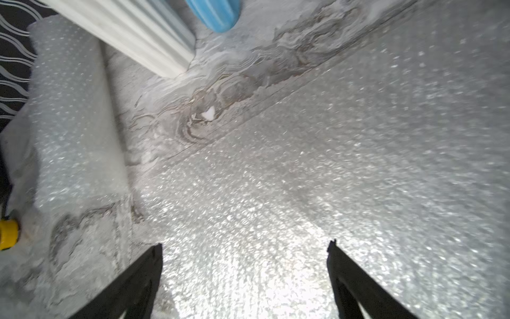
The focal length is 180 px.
- up or down in the image to move the gripper away from the roll at (71, 110)?
- Down.
- Is the robot's gripper left of the roll at (71, 110) in this frame? Reply YES or NO.
- NO.
- moving the gripper 400 millimetres forward: do the fingertips end up past the roll at (71, 110)? Reply YES or NO.
- YES.
